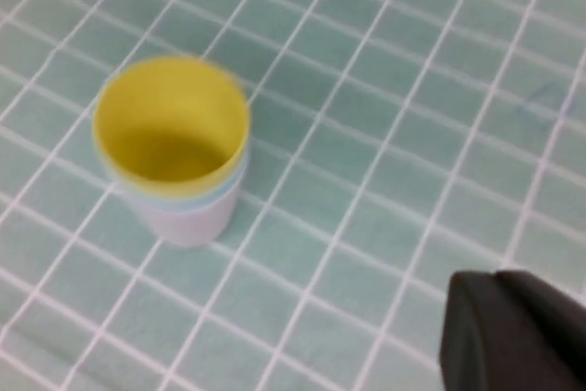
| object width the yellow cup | 77 mm |
